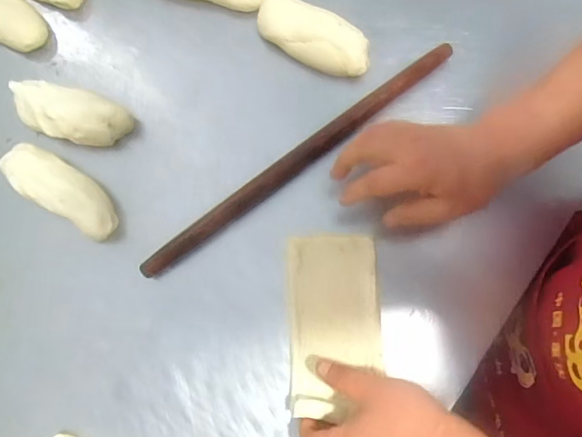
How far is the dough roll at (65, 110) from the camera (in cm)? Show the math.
Edge pixels: (10, 90), (137, 123)
Real size ≈ 13.7 cm
Size in the image = √((137 - 10)² + (123 - 90)²) = 131 px
Focal length ≈ 470 px
Distance from the camera = focal length × real size / size in the image = 470 × 13.7 / 131 = 49.2 cm
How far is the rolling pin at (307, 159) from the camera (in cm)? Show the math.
Edge pixels: (142, 275), (450, 47)
Real size ≈ 39.8 cm
Size in the image = √((450 - 142)² + (275 - 47)²) = 383 px
Distance from the camera = focal length × real size / size in the image = 470 × 39.8 / 383 = 48.8 cm
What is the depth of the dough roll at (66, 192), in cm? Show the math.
Edge pixels: (3, 155), (118, 226)
Real size ≈ 13.8 cm
Size in the image = √((118 - 3)² + (226 - 155)²) = 135 px
Distance from the camera = focal length × real size / size in the image = 470 × 13.8 / 135 = 48.0 cm
